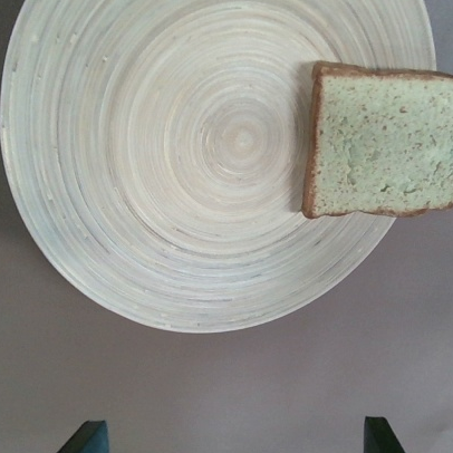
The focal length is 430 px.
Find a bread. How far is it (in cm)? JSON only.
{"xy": [400, 147], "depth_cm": 32.7}
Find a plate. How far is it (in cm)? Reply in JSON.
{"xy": [154, 111], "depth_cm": 28.1}
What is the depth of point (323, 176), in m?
0.335
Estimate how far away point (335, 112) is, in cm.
30.9
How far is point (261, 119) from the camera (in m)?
0.316
